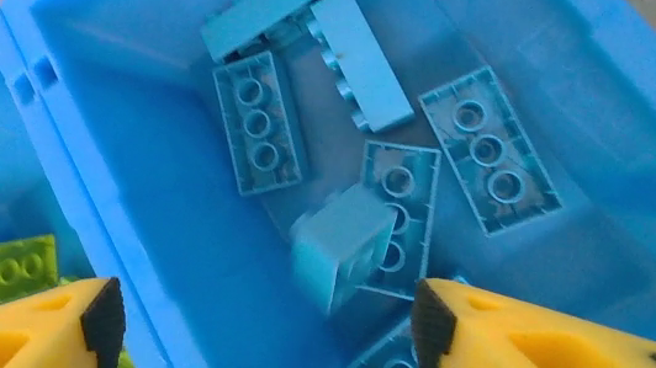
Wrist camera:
Prompt: Does the left side of the frame lie nearer to the blue divider at column 77, row 186 than the right side does?
Response: yes

Prompt: If grasping right here misses the blue divider at column 77, row 186, should the retry be further to the left or right in the camera view?
Response: left

